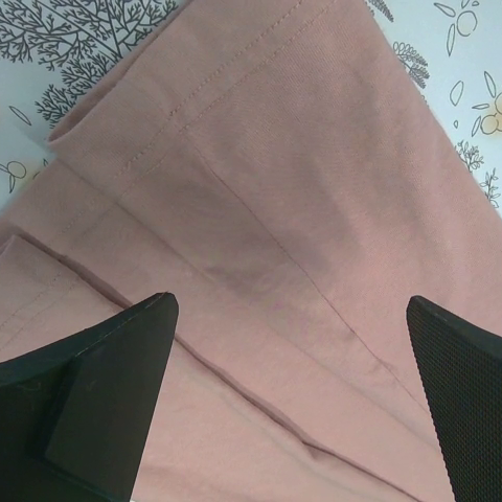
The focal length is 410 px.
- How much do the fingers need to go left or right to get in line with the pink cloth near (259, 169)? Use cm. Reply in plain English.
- The sideways correction needed to align the end effector with the pink cloth is 1.2 cm to the left.
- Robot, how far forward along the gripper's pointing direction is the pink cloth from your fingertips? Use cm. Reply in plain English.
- For the fingertips to be even with the pink cloth, the arm must advance 4.7 cm.
